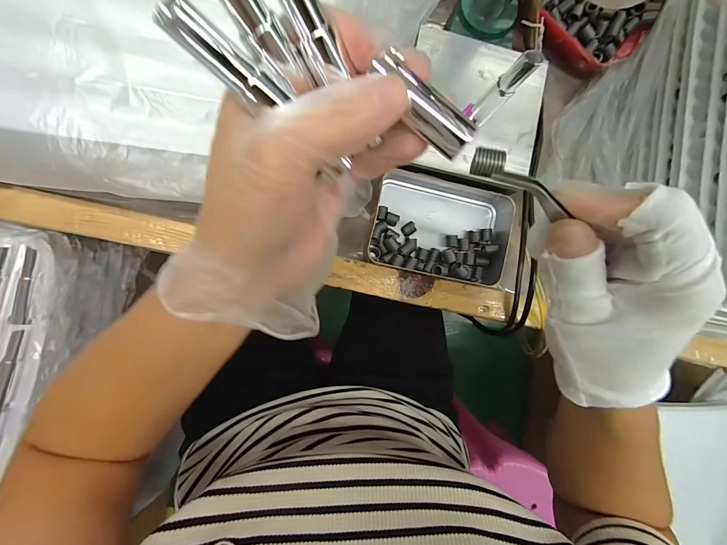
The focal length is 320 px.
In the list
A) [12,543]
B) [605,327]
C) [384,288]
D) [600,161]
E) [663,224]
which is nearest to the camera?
[663,224]

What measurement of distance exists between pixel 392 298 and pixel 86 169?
23.4cm

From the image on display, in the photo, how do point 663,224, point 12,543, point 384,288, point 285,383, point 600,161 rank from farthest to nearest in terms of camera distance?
point 285,383, point 600,161, point 384,288, point 12,543, point 663,224

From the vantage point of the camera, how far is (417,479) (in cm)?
23.6

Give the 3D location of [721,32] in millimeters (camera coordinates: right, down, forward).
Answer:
(289, -193, 256)

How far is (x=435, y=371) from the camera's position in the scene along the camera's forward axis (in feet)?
1.499

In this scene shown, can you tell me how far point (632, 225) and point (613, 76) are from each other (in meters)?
0.303

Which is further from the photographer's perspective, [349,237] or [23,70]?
[349,237]

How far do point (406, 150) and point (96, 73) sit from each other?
18.4 centimetres

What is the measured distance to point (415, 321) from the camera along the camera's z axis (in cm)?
47.1

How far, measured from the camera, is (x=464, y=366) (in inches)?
38.24

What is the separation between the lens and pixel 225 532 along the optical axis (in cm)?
18.9

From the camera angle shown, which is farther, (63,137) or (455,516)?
(455,516)

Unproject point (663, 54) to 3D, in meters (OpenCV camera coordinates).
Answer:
(0.286, -0.208, 0.302)

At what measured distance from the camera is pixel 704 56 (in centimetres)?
26.6

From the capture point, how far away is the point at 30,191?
263mm

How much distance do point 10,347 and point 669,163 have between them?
659 mm

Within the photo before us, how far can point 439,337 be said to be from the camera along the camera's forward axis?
47.7 centimetres

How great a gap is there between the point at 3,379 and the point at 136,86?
352mm

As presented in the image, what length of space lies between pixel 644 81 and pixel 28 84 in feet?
1.607

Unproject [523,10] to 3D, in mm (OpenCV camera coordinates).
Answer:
(147, -240, 290)

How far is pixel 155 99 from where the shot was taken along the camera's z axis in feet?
0.609

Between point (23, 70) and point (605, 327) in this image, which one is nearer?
point (605, 327)
